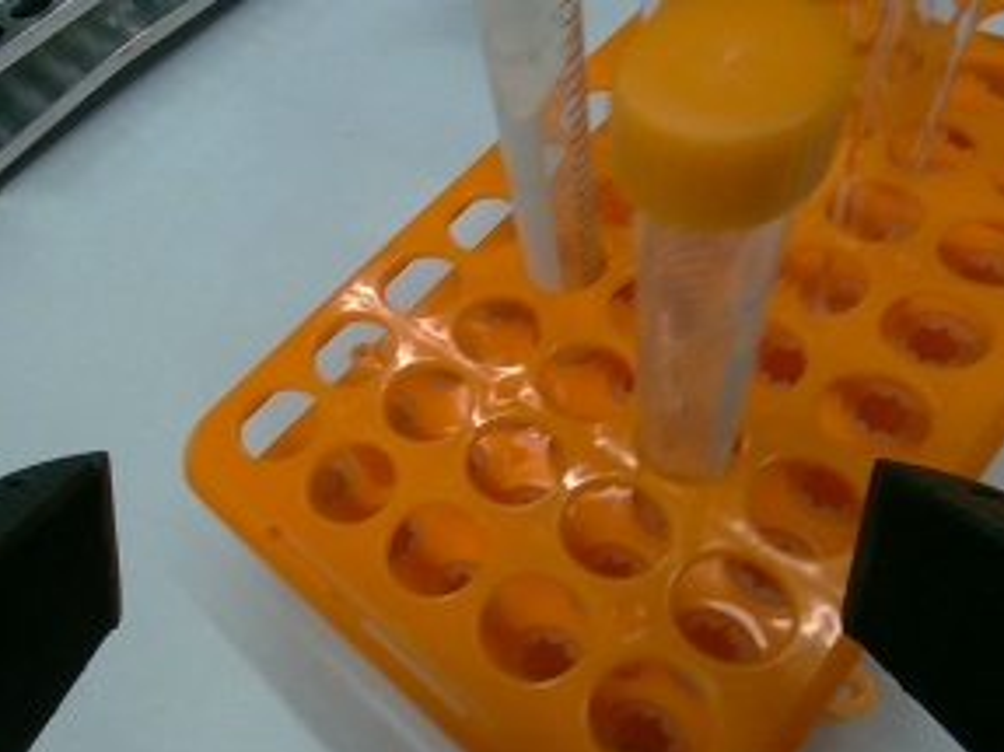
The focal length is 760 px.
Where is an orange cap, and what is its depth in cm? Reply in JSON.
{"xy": [732, 64], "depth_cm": 6.9}
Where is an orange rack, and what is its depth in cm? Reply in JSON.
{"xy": [589, 603], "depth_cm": 12.7}
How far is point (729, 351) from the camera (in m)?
0.101
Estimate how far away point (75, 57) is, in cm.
31.2
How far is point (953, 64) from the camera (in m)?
0.133
